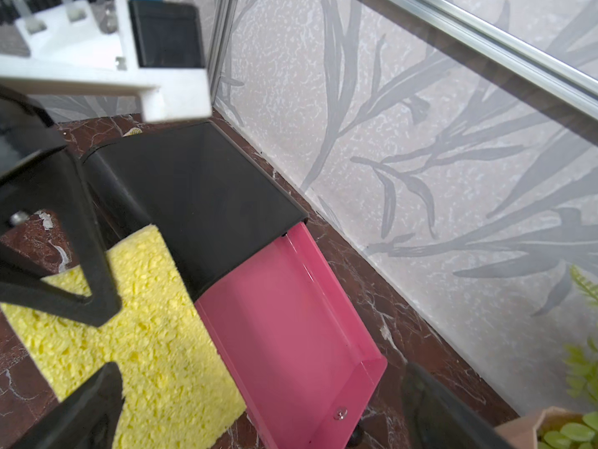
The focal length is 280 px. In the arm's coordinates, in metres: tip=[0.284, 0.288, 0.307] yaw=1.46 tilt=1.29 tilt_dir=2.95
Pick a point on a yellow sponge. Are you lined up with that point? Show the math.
Yellow sponge: at (184, 404)
Where the gripper would land if it went straight down: (208, 437)
Error right in the picture ≈ -0.016 m
Error up in the picture ≈ 0.010 m
Picture right, in the arm's axes = (cos(yaw), sin(yaw)) = (cos(1.46), sin(1.46)) = (0.111, 0.994)
Picture up, in the arm's axes = (-sin(yaw), cos(yaw)) = (-0.994, 0.111)
Move = error right * picture right + error up * picture up = -0.016 * (0.111, 0.994) + 0.010 * (-0.994, 0.111) = (-0.012, -0.015) m
New position = tip + move = (0.284, 0.288) + (-0.012, -0.015) = (0.272, 0.273) m
Distance to move = sqrt((-0.012)^2 + (-0.015)^2) = 0.019 m
Lined up (within 0.02 m)? 0.019 < 0.02, so yes
